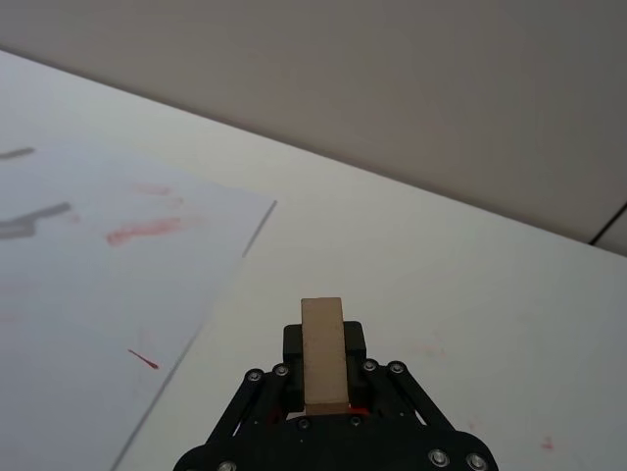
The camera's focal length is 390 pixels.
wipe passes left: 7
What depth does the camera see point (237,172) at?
35.7 cm
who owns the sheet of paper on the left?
Can't tell who owns it from the photo.
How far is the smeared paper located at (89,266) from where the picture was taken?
26.5 cm
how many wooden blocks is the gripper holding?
It's holding one block.
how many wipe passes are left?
There are 7 wipe passes left.
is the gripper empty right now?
no, it isn't
